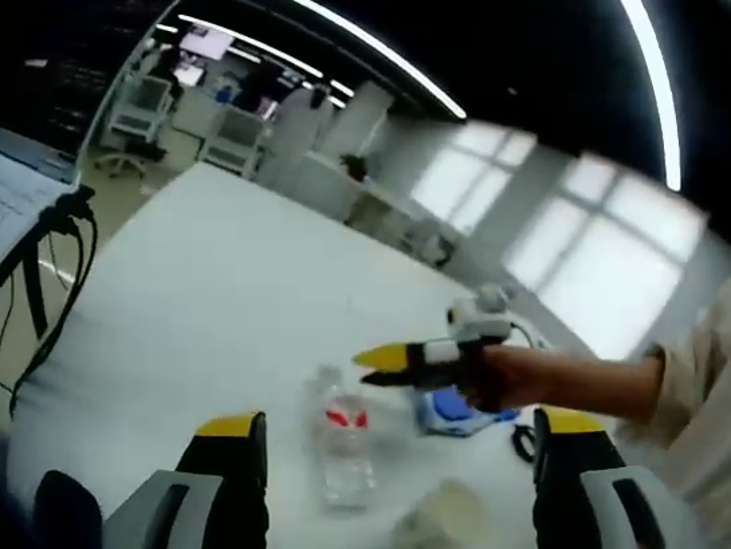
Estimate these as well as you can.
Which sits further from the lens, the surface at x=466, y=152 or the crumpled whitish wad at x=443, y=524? The surface at x=466, y=152.
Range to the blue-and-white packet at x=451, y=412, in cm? Depth: 42.1 centimeters.
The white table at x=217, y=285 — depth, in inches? 15.6 inches, roughly.
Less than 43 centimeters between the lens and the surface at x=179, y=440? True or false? true
